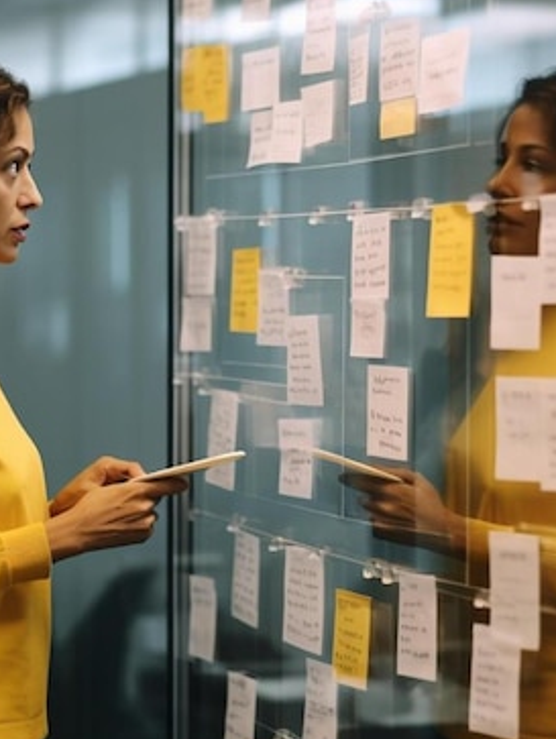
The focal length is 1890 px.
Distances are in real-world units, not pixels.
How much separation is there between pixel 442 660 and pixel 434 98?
2.42 ft

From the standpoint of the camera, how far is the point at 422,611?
2527 mm

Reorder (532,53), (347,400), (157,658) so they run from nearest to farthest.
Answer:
(532,53) → (347,400) → (157,658)

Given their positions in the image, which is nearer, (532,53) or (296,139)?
(532,53)

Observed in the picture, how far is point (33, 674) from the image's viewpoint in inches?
101

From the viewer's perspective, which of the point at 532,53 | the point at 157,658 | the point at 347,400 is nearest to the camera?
the point at 532,53

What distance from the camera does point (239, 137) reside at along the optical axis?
3.05 meters

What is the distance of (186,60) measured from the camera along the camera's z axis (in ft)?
10.5

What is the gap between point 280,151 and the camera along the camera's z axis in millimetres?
2911

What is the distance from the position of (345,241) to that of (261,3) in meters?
0.48

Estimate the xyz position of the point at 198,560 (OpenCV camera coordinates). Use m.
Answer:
(-0.13, 0.32, 3.17)

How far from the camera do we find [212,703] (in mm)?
3137

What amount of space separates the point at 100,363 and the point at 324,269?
0.90 metres

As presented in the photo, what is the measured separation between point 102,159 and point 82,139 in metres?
0.05

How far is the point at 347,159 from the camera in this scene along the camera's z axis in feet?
8.93

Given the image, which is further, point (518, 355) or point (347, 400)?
point (347, 400)

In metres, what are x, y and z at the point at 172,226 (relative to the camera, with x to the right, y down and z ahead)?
(-0.18, -0.25, 3.26)

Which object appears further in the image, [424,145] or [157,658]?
[157,658]

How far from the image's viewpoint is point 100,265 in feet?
11.7

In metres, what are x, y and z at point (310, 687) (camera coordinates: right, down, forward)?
(0.05, 0.48, 2.83)

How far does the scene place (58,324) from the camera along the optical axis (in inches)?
140

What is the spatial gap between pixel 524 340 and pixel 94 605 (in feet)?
4.90

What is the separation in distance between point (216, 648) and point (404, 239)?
881 millimetres
